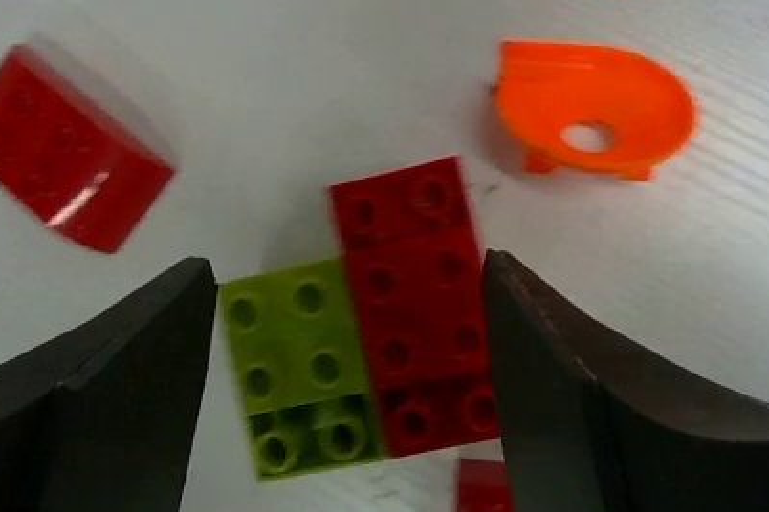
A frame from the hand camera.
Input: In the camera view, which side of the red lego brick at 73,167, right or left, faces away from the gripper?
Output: left
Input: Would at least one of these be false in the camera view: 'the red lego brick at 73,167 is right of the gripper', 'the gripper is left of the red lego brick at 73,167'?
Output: yes
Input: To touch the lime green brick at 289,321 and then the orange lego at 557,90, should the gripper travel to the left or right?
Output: right
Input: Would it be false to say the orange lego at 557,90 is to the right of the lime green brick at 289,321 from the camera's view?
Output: no
